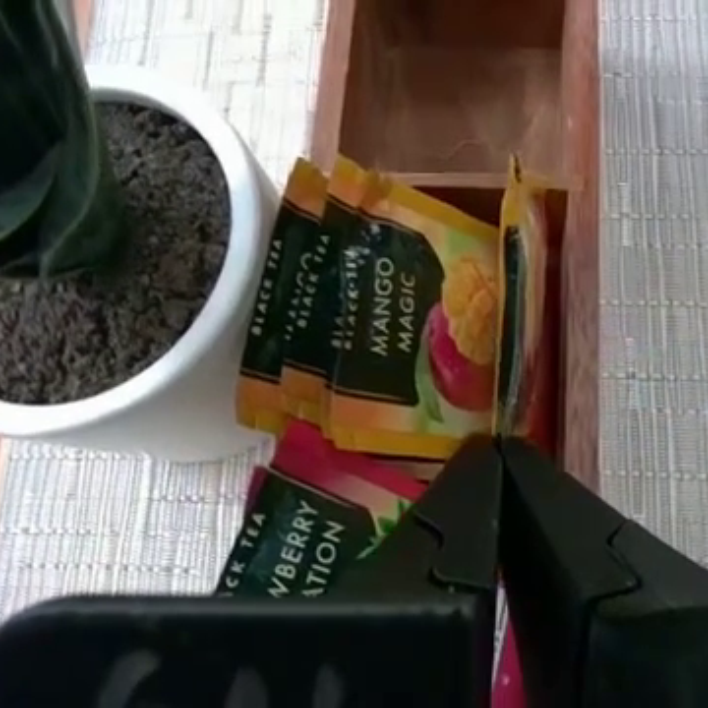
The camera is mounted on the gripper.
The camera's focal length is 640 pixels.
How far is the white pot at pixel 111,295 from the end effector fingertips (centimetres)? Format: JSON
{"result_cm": 10.3}
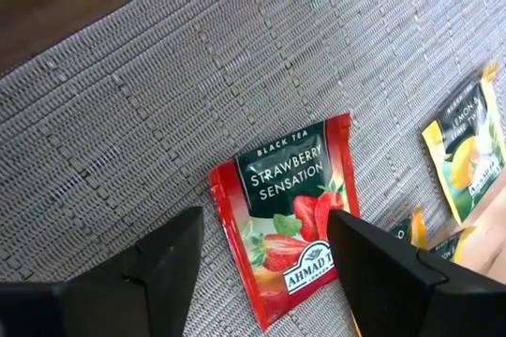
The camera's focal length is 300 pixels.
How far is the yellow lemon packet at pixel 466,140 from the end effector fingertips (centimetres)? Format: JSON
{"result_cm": 13.8}
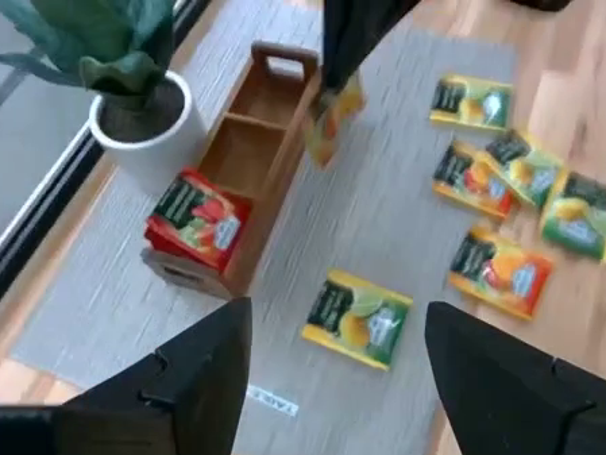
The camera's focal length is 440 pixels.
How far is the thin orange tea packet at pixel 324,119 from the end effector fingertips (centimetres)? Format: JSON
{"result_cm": 20.0}
